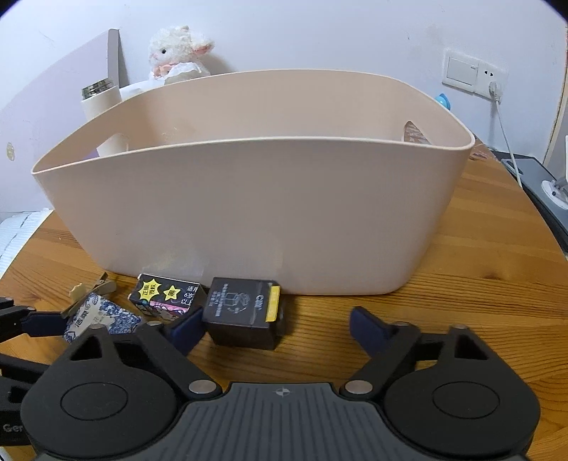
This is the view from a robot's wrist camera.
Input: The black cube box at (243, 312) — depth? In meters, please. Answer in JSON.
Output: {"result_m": 0.143}
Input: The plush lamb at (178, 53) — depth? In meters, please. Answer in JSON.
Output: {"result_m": 0.398}
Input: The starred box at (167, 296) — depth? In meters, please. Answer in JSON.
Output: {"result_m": 0.162}
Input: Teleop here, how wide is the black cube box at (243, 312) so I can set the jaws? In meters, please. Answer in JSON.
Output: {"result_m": 0.043}
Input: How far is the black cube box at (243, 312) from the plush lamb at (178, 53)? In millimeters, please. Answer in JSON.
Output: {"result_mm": 536}
